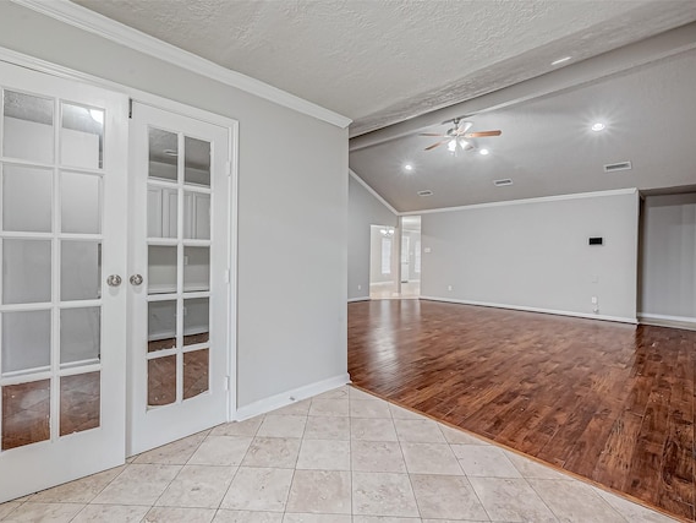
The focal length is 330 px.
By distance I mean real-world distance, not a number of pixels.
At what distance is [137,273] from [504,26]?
2.59 meters

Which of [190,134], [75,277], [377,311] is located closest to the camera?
[75,277]

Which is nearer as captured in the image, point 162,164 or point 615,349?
point 162,164

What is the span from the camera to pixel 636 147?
539 centimetres

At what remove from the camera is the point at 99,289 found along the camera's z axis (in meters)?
1.85

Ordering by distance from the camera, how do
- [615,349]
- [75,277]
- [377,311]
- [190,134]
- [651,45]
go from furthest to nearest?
[377,311] > [615,349] > [651,45] > [190,134] > [75,277]

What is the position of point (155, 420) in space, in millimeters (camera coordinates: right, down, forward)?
(-1237, 1023, 2090)

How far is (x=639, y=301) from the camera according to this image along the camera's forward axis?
7.21m

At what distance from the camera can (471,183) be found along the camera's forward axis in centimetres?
757

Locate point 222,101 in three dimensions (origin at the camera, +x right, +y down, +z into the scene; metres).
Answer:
(-0.92, -1.16, 2.37)

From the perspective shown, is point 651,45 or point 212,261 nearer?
point 212,261

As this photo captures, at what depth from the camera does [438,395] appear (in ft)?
10.1

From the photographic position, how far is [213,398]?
235 centimetres

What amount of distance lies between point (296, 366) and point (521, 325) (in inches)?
196

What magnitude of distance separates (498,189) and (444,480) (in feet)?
22.9

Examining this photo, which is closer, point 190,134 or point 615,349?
point 190,134

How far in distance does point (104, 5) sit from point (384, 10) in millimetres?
1484

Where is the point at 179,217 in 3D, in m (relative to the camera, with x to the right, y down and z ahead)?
(-1.12, -0.29, 2.16)

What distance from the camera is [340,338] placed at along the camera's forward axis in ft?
10.6

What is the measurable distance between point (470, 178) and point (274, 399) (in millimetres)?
6441

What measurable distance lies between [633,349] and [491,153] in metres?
3.83

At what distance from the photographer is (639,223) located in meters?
6.90

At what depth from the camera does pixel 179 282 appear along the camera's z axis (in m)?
2.17
